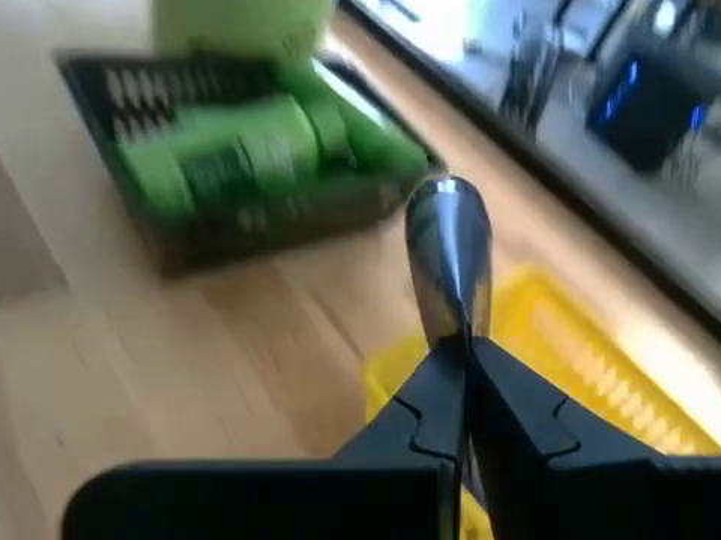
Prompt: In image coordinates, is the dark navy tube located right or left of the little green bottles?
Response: right

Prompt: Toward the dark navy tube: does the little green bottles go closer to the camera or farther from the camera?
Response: closer

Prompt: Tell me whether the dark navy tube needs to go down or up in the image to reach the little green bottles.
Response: up

